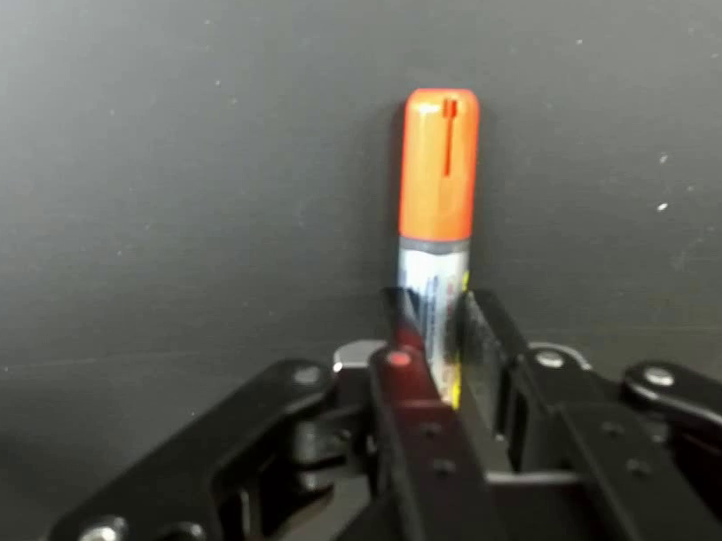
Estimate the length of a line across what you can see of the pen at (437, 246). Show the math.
Actual size ≈ 1.9 cm
Edge pixels: (398, 244), (470, 248)
Apparent size = √((470 − 398)² + (248 − 244)²) = 72 px
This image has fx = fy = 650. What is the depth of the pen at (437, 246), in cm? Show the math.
Distance = focal length × actual size ÷ apparent size = 650 × 1.9 ÷ 72 = 17.2 cm
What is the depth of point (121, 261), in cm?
17.9
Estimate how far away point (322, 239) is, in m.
0.180
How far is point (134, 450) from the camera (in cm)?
19.6
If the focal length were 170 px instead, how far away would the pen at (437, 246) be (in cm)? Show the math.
Distance = focal length × actual size ÷ apparent size = 170 × 1.9 ÷ 72 = 4.5 cm
